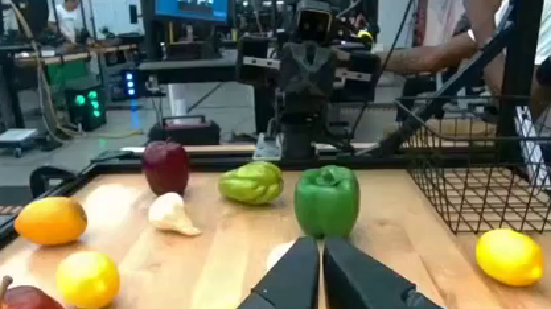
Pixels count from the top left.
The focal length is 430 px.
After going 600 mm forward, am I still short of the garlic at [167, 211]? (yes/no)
No
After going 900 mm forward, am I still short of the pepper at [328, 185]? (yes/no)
No
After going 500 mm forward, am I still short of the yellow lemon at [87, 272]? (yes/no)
No
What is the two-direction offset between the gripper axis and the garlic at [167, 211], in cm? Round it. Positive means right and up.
[-15, -15]
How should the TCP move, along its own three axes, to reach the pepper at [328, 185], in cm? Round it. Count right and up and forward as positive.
[4, -11, 36]
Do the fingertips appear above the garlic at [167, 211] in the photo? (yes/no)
No
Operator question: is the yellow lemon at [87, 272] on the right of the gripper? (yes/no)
No
